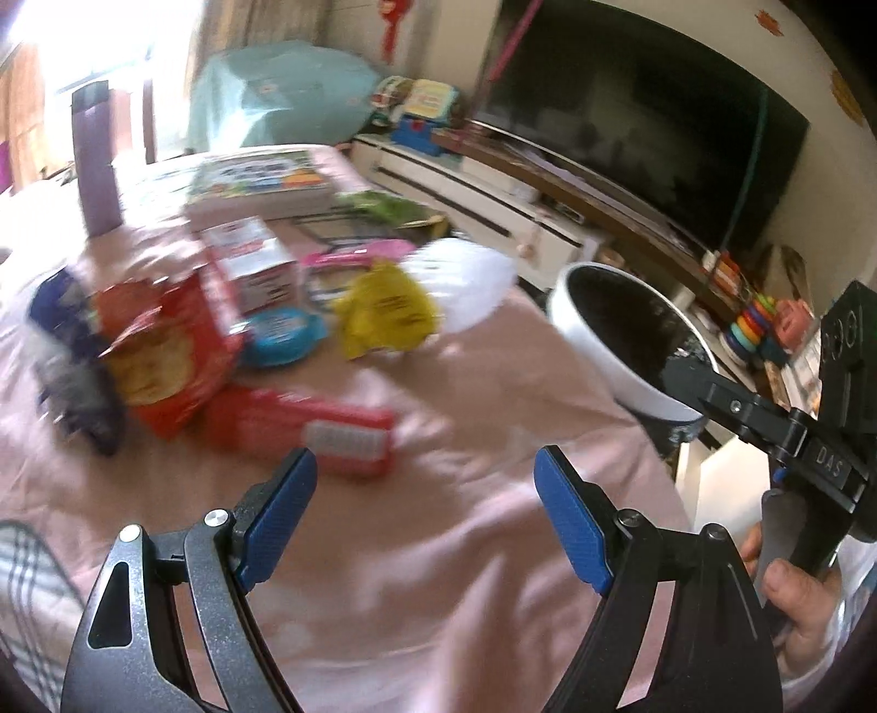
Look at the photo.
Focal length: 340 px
Query: Numbering the items starting from the image's left edge, which gets number 1, the yellow wrapper or the TV?
Result: the yellow wrapper
Query: To tow the TV farther from the yellow wrapper, which way should the robot drag it, left or right?
Result: right
Query: A shout from the camera bounces off each object. Which of the yellow wrapper or the TV sends its echo back slower?
Result: the TV
Query: If a depth map placed the yellow wrapper at the distance where the TV really is, would the mapped distance for the yellow wrapper be too low or too high?
Result: too high
